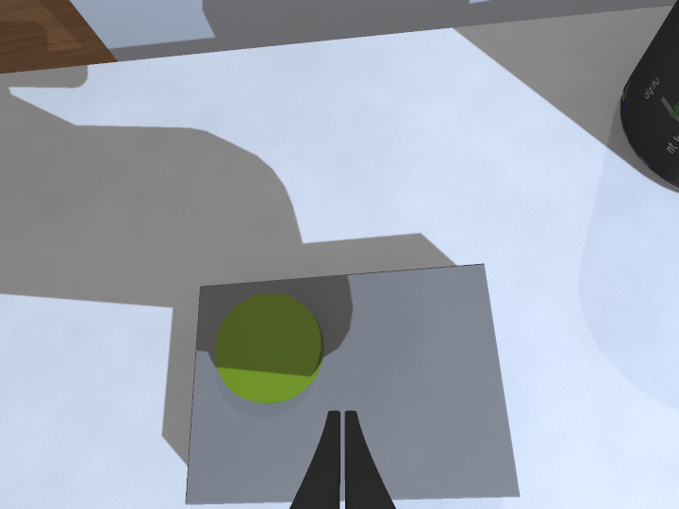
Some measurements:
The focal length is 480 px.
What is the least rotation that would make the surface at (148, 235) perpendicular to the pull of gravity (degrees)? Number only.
0

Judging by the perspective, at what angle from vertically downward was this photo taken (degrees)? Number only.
22

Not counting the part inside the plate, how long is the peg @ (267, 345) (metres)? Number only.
0.006

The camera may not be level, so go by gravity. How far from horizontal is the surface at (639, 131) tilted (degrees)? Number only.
90

